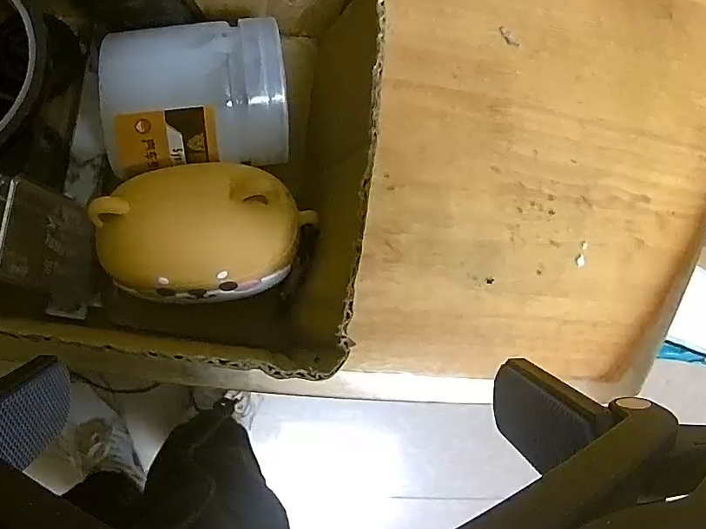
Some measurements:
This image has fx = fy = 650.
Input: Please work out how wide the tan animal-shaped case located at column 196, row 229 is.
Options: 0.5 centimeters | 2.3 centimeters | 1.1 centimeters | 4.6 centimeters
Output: 4.6 centimeters
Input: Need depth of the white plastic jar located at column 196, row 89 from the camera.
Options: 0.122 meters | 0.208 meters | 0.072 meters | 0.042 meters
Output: 0.208 meters
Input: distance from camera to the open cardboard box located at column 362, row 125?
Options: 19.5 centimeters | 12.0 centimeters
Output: 19.5 centimeters
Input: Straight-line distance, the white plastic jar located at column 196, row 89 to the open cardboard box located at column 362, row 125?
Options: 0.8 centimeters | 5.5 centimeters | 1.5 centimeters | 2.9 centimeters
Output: 5.5 centimeters
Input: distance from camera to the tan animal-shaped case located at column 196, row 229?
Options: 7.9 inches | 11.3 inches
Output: 7.9 inches
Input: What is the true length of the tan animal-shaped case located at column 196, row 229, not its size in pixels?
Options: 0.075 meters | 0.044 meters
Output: 0.075 meters
